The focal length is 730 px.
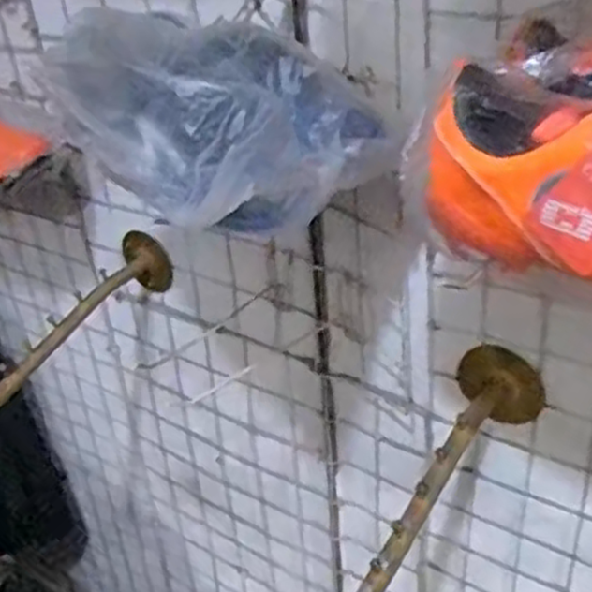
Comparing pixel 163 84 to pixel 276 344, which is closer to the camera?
pixel 163 84

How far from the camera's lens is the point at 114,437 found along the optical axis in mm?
1080

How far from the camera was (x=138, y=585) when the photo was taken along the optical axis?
130.9cm

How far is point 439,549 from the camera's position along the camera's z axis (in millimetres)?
769

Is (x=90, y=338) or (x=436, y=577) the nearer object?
(x=436, y=577)

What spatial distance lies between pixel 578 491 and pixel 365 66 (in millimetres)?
395

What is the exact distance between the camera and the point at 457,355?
2.070 ft

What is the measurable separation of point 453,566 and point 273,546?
28.6 cm

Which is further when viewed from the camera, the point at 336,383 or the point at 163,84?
the point at 336,383

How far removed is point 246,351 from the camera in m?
0.799

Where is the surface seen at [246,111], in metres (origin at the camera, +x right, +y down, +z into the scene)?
(-0.028, -0.103, 0.414)

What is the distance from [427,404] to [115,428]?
54.9cm

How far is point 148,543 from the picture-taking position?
1.181 m

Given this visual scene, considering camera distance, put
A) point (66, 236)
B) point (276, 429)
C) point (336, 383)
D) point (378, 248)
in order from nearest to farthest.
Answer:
point (378, 248), point (336, 383), point (276, 429), point (66, 236)

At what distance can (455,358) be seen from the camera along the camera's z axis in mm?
633

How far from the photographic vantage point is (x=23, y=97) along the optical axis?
795mm

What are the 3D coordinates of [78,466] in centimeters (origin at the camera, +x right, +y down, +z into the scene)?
(-35.1, 27.4, 118.1)

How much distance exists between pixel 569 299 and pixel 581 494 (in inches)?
7.57

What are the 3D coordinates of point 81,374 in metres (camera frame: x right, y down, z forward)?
(-0.300, 0.109, 1.024)

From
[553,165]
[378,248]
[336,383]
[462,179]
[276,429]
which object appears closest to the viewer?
[553,165]

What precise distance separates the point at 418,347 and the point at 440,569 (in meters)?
0.289

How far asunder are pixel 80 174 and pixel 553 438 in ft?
1.829

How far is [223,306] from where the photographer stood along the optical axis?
0.786 m
